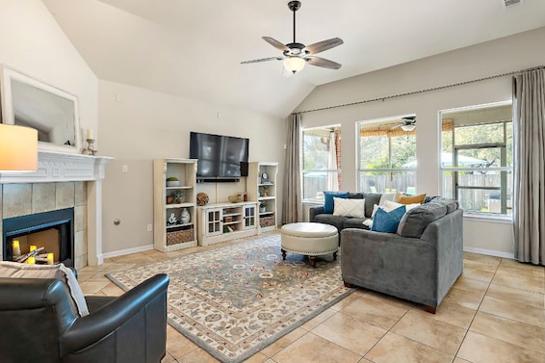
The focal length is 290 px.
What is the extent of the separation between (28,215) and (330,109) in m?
5.23

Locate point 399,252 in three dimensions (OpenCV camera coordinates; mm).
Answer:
(1156, 650, 2697)

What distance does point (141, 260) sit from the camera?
3.95 meters

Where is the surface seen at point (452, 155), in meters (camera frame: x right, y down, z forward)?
(2.94, -0.43, 4.82)

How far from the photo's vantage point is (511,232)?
423cm

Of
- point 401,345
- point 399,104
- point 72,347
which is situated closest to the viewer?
point 72,347

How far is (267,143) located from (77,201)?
3.85 m

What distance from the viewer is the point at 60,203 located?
10.6 feet

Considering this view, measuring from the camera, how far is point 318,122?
6288 millimetres

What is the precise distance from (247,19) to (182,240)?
3294mm

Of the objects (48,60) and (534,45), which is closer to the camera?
(48,60)

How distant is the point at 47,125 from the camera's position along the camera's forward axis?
295 cm

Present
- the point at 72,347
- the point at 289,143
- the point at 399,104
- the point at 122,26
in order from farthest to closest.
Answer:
the point at 289,143, the point at 399,104, the point at 122,26, the point at 72,347

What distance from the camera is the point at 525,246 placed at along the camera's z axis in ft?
13.1

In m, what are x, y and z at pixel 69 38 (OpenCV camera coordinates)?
(-2.41, -1.69, 3.32)

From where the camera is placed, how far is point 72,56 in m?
3.38

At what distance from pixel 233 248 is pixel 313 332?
246 centimetres

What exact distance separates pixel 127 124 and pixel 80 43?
1175mm

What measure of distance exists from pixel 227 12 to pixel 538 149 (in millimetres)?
4314

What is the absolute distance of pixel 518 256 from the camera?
405 cm

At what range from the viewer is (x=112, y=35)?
347cm

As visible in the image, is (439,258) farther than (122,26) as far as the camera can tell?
No

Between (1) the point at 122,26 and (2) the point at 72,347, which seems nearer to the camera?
(2) the point at 72,347
